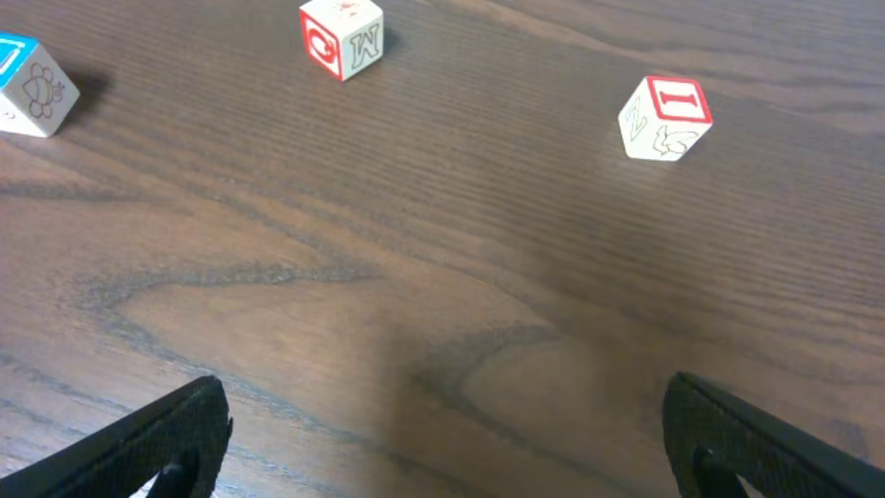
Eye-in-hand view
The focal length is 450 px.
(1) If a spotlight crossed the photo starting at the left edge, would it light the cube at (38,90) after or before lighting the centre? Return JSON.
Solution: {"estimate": "before"}
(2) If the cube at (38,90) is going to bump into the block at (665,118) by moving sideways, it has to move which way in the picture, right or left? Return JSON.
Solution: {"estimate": "right"}
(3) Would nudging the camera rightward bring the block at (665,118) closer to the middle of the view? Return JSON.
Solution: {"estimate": "yes"}
